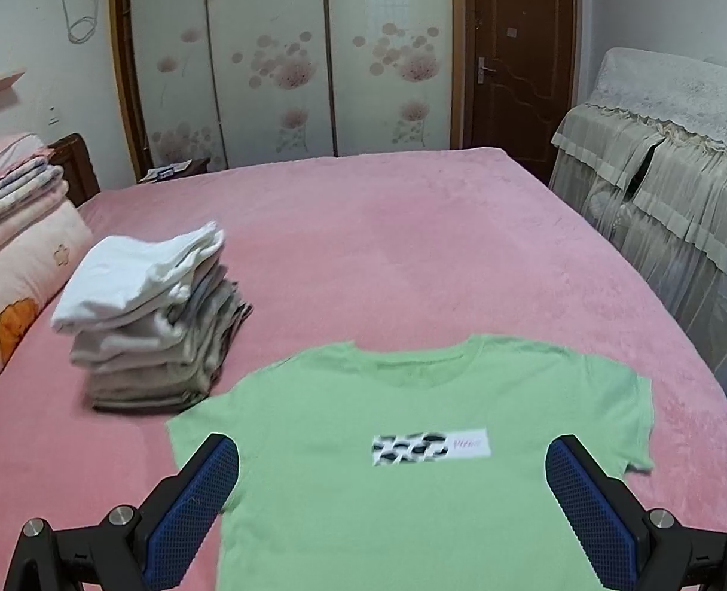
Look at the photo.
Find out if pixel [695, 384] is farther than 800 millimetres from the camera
No.

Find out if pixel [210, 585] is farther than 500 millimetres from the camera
No.

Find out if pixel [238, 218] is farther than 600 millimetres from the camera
Yes.

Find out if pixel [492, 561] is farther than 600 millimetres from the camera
No.

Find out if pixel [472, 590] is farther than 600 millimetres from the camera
No.

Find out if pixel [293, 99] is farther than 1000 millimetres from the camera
Yes.

